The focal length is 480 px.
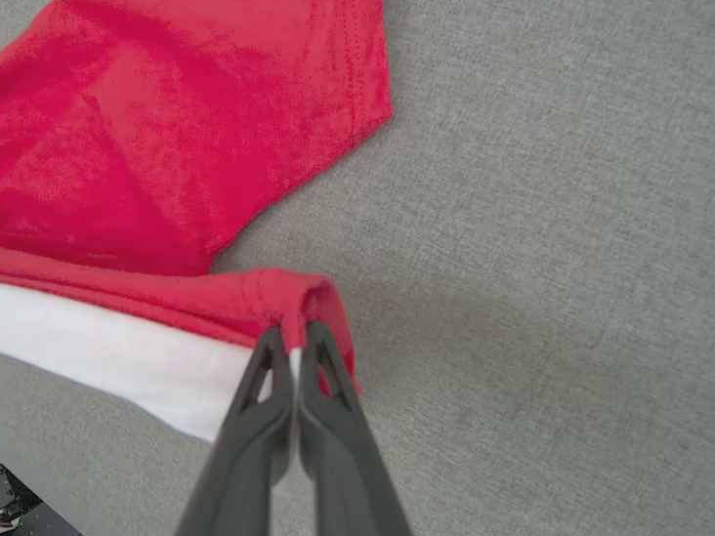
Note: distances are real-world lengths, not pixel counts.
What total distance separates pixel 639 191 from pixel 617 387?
8.0cm

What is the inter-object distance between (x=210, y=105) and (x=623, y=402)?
0.224 m

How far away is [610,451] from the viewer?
208 mm

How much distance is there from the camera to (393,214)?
0.225 metres

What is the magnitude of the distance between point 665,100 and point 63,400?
0.328 meters

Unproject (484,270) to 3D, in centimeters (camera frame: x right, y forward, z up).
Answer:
(5.4, 21.9, -0.1)

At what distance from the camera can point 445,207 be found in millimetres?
222

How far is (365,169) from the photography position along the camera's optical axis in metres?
0.228

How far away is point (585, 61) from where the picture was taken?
22.4cm

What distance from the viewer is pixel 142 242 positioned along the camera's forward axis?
0.236 m

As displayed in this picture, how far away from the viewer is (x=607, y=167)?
8.55 inches

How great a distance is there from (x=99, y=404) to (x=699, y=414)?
0.274 metres

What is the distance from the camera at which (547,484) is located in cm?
21.0

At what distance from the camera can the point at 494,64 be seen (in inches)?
8.94

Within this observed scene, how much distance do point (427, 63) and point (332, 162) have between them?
0.208 feet

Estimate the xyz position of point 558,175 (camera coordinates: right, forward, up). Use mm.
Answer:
(84, 219, 40)

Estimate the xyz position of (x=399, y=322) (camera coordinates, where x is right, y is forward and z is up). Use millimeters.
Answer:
(18, 222, -24)

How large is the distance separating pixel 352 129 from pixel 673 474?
19.2 cm
